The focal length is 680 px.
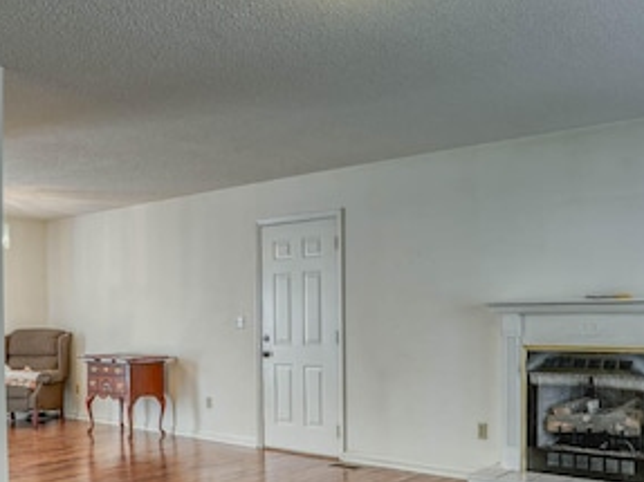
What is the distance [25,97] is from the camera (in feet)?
12.9

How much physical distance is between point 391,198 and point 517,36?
92.2 inches

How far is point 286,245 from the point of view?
5930 mm

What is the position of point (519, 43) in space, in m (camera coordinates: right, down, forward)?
(0.87, -0.85, 3.02)

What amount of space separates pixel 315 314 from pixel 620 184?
264 cm

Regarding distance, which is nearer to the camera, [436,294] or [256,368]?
[436,294]

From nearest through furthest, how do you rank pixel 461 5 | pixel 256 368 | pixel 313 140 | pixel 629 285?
pixel 461 5, pixel 629 285, pixel 313 140, pixel 256 368

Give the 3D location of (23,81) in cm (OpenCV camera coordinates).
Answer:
(-145, -76, 369)

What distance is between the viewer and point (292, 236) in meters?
5.89

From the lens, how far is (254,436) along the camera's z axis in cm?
598

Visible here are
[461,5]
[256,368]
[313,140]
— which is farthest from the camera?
[256,368]

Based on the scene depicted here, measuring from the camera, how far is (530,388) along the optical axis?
13.6 ft

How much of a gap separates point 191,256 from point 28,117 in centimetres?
261

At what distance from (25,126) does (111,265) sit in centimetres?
328

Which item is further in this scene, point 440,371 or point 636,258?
point 440,371

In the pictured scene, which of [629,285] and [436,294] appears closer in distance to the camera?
[629,285]

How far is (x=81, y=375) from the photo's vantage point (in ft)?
26.1

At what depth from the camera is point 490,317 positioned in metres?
4.55

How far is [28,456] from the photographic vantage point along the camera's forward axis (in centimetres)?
577

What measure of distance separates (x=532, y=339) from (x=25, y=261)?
6.24 meters

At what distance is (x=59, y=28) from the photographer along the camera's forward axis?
3.04 metres

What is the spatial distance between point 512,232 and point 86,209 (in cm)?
475

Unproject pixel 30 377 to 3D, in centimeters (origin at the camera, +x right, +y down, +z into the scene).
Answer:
(-301, 147, 738)
